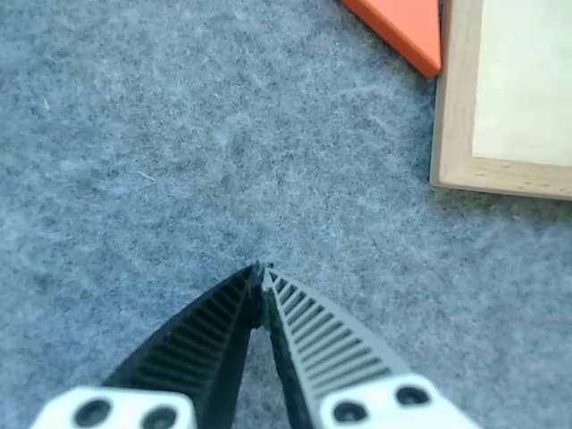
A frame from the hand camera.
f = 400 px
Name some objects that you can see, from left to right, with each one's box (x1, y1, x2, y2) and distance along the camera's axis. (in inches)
- orange triangle block: [342, 0, 442, 78]; 4.9 in
- wooden tray: [431, 0, 572, 199]; 4.9 in

